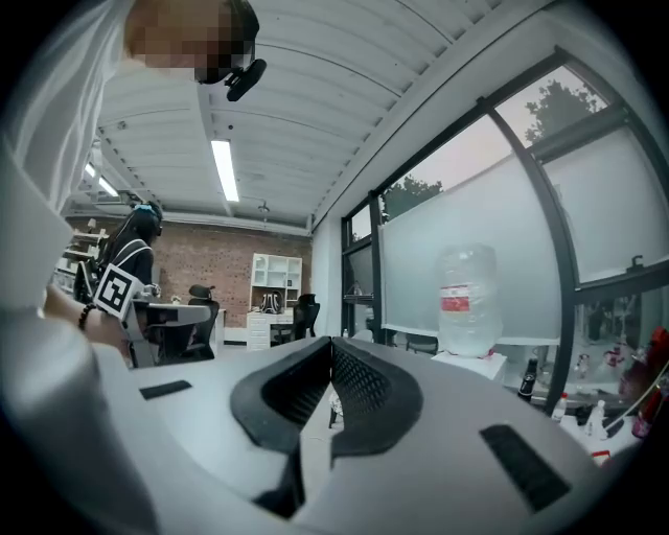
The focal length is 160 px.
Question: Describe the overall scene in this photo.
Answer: This is a fisheye view of a bright indoor workspace with a white ceiling, desks, office chairs and shelves. A gripper with black fingers is in the foreground, with large dark-framed windows and a big clear water jug on the right. A person stands close by at the upper left, and another person with long dark hair is farther back.

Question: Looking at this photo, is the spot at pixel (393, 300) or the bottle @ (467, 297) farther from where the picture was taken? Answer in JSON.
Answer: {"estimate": "spot at pixel (393, 300)"}

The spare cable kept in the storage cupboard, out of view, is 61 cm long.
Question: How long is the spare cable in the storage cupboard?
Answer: The spare cable is 61 cm long.

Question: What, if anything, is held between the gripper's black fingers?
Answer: Nothing that can be seen

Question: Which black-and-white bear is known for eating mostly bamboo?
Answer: The giant panda

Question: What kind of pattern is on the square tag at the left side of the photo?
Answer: A black-and-white marker pattern

